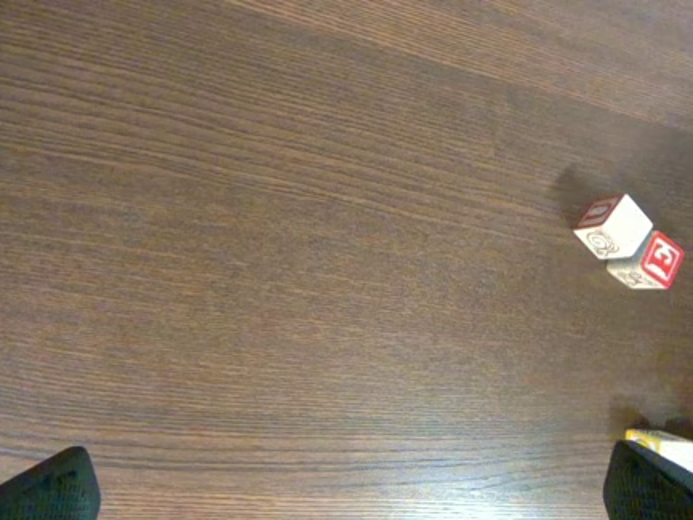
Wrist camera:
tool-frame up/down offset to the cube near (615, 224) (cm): down by 3.8
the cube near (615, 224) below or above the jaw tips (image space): above
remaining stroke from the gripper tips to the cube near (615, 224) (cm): 25.1
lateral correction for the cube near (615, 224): right
